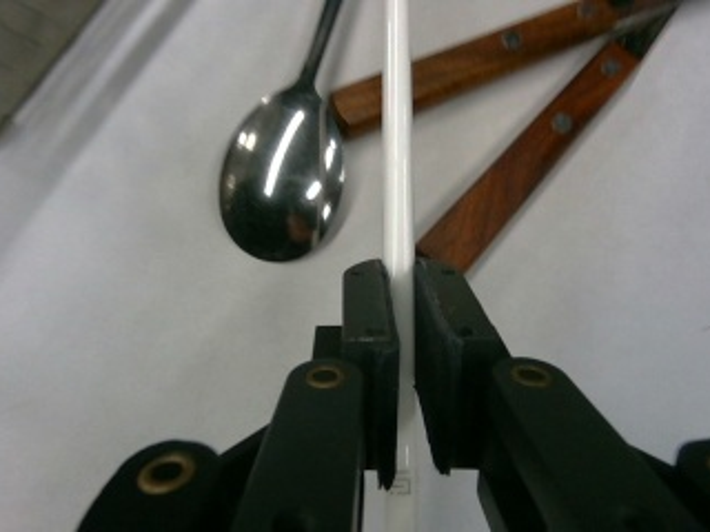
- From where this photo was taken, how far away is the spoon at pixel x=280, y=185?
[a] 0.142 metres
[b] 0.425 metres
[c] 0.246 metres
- a
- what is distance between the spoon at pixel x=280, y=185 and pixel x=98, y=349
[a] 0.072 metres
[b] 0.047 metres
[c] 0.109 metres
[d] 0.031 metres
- a
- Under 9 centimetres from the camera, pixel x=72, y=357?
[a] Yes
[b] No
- b
